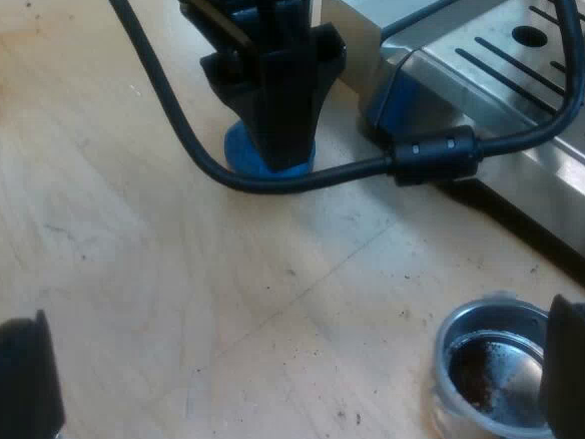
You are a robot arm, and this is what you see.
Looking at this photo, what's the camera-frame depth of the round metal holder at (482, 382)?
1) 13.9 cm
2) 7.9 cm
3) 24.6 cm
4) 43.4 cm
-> 3)
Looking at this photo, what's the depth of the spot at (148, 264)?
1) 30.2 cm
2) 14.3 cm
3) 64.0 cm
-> 1)
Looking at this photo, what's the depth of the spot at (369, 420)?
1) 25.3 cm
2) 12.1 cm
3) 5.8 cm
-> 1)
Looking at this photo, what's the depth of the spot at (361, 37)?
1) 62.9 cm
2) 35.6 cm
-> 2)
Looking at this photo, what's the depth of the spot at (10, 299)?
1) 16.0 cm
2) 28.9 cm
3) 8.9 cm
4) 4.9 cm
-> 2)
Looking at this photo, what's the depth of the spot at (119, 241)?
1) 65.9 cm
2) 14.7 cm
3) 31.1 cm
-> 3)
